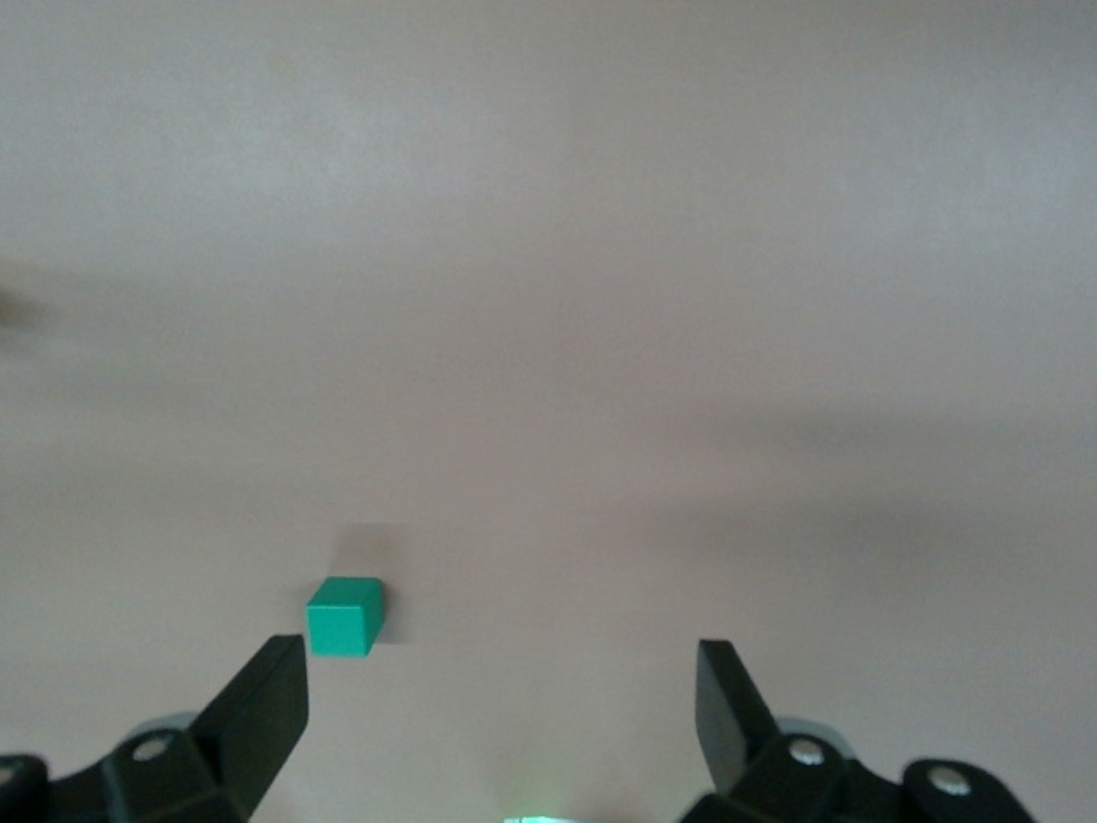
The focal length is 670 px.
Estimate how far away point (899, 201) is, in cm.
49.9
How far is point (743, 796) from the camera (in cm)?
9.5
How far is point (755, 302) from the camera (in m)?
0.521
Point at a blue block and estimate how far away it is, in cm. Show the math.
Location: (345, 612)
Opposite edges: (344, 578), (344, 655)
Size in pixels = 655 - 578 = 77 px
Actual size ≈ 6.4 cm
Depth = focal length × actual size / size in pixels = 670 × 6.4 / 77 = 55.7 cm
